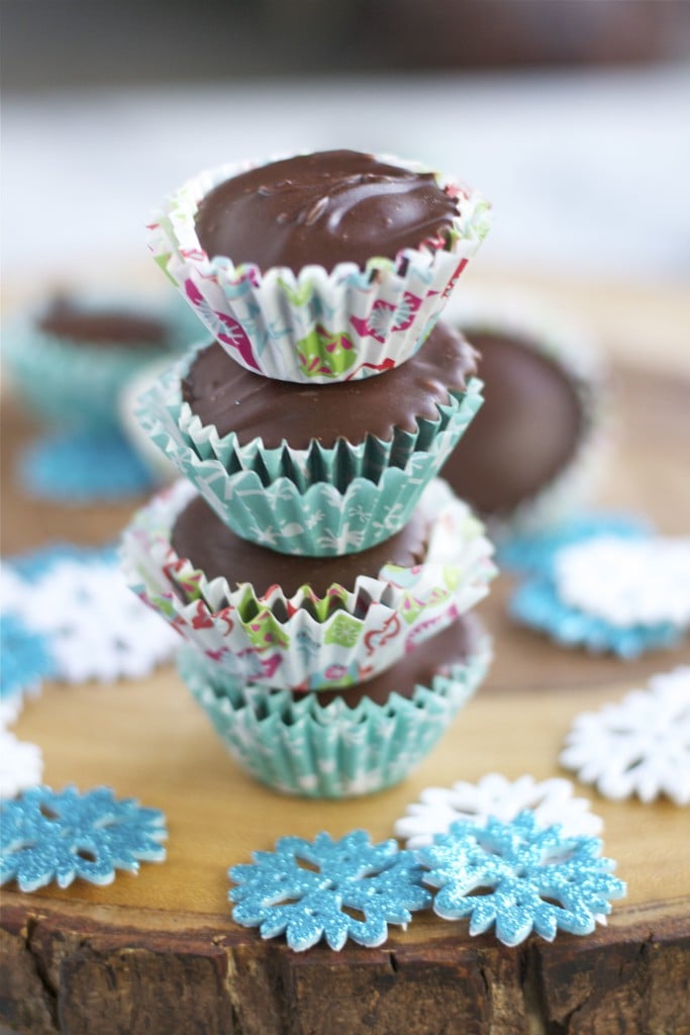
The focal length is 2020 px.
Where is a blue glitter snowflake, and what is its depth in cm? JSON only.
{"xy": [520, 878], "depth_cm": 25.9}
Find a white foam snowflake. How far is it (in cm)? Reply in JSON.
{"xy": [497, 807], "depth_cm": 27.7}
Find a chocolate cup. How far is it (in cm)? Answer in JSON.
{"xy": [515, 427], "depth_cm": 34.8}
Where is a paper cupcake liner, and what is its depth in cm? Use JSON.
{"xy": [305, 616], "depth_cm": 25.9}
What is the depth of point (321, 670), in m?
0.267
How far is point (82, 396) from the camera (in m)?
0.383
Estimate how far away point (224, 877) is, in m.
0.266
